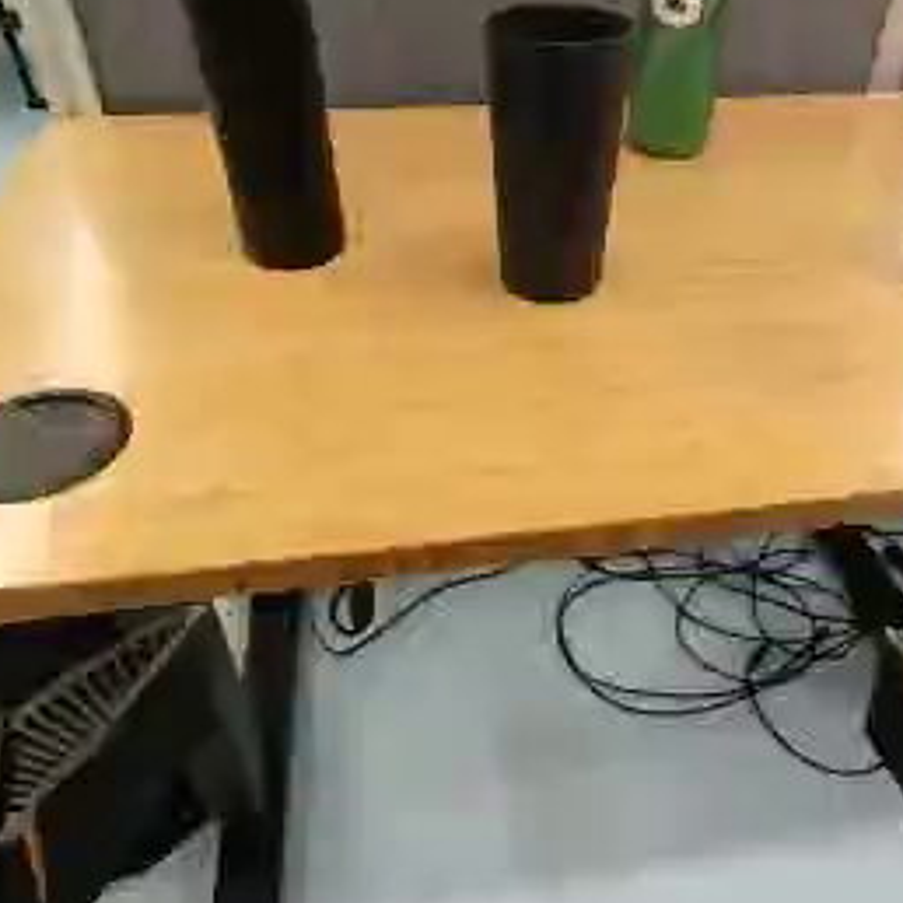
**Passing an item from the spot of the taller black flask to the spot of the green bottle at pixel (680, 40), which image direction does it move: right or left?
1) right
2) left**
1

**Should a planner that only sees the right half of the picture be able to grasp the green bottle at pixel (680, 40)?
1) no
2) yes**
2

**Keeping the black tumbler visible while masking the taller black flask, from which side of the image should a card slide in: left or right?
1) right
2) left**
2

